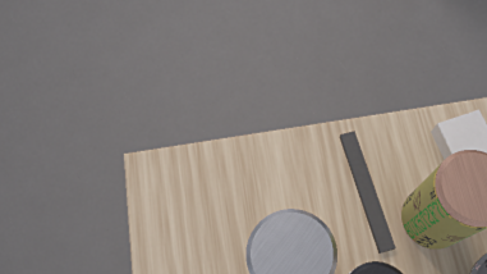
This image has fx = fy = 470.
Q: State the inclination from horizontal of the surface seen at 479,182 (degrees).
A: 0°
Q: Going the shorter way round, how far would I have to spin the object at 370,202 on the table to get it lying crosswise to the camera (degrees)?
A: 76°
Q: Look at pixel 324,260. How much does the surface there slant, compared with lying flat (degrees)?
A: 0°
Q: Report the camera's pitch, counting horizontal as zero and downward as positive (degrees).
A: 67°
